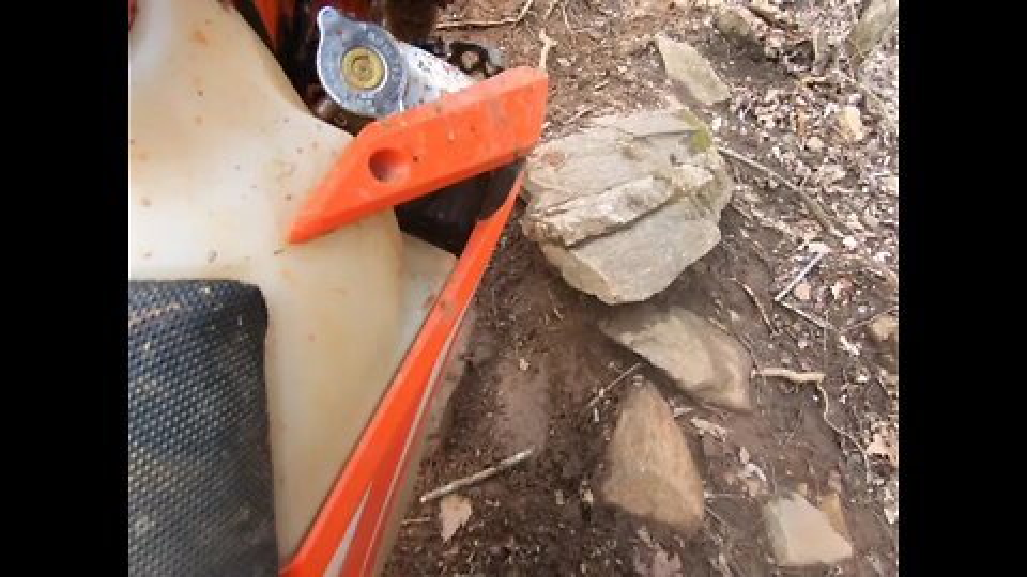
1. Please report the distance between the lens and the twig at 790,186.
About 2.57 metres
2. From where this photo was taken, how far away is the gray rock at 627,201?
About 2.31 metres
3. how far apart the twig at 790,186 and the surface at 495,402
About 0.72 metres
4. What distance is the surface at 779,88 from the camera at?
About 2.71 metres
5. Please tell me the depth of the surface at 826,242 as seen from the camera.
About 2.51 metres
